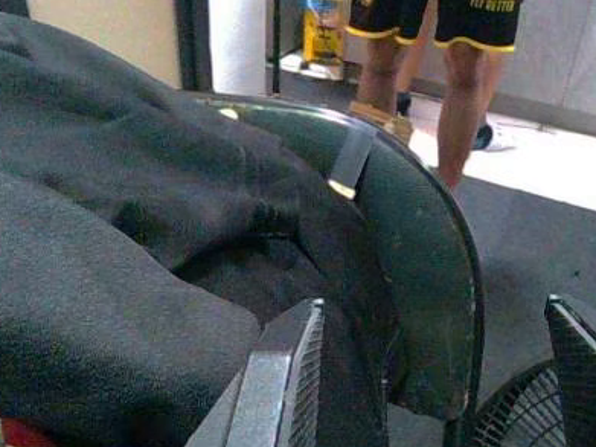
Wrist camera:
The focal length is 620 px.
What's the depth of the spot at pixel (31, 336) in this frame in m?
0.120 meters.
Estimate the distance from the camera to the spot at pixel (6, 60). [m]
0.213 meters.
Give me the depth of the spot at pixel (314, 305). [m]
0.112 meters.
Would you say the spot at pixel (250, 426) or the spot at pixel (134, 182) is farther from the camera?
The spot at pixel (134, 182).
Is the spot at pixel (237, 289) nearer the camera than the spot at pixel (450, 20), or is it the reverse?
The spot at pixel (237, 289).
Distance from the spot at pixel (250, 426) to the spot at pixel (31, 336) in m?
0.062 meters.
